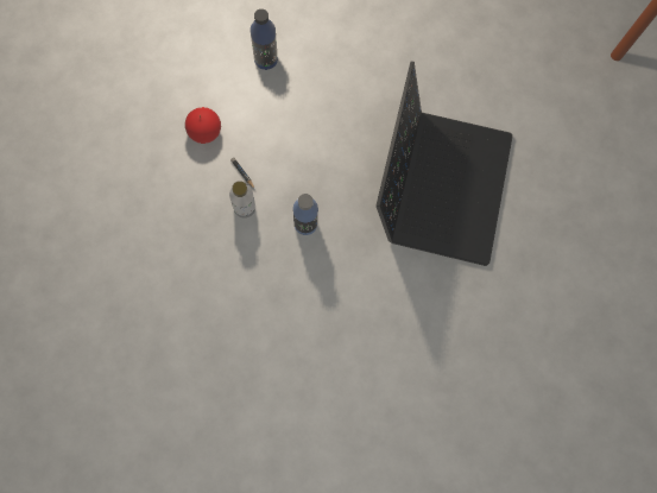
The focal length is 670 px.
Q: distance between the laptop at pixel x=442, y=182 and the bottle at pixel x=242, y=200 in m? Round it.
Answer:
0.4 m
Q: distance between the point at x=273, y=35 and the point at x=599, y=422 in m? Round it.
Answer:
1.0 m
Q: distance between the point at x=568, y=328 and the point at x=146, y=105 in m? Round it.
Answer:
1.0 m
Q: distance between the point at x=70, y=227 and the point at x=409, y=128 in m? Round it.
Answer:
0.7 m
what is distance of the bottle at pixel x=242, y=200 to the camera
Answer in m. Round it.
Answer:
1.4 m
the depth at the point at x=599, y=422 in m? Round it.
Answer:
1.3 m
From where this photo was taken, how far away is the laptop at pixel x=442, y=182 in m? Round it.
Answer:
1.5 m
What's the camera depth reading for the point at x=568, y=328 in m? Round it.
Answer:
1.4 m
